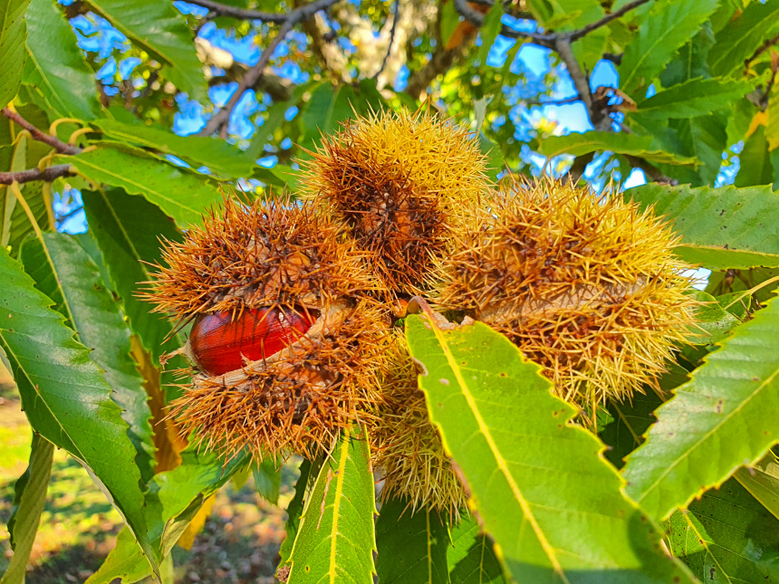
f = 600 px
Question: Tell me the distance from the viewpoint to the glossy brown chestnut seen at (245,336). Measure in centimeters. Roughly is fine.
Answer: 13

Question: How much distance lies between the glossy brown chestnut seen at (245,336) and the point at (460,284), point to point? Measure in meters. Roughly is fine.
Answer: 0.05

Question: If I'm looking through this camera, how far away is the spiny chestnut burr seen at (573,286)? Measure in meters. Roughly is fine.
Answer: 0.12

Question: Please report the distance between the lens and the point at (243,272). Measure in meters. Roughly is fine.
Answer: 0.13

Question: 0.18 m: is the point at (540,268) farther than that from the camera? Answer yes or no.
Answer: no

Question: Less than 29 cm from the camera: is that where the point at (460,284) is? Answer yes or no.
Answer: yes

